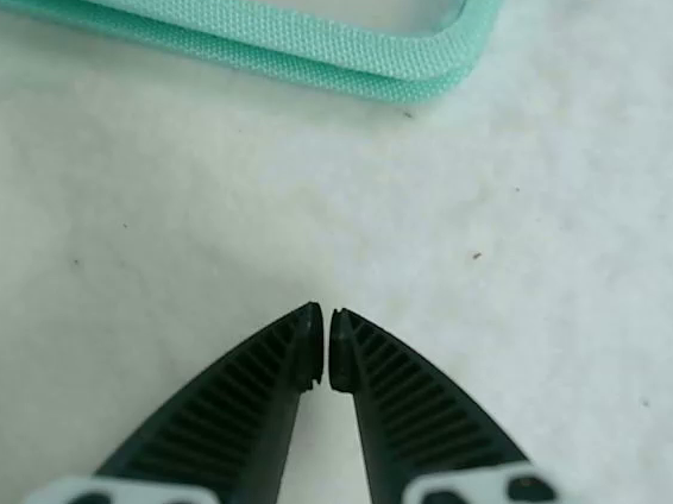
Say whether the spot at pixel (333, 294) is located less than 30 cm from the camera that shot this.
Yes
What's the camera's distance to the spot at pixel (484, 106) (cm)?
16.0
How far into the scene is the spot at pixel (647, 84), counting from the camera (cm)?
15.9
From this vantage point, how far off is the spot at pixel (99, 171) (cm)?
16.3
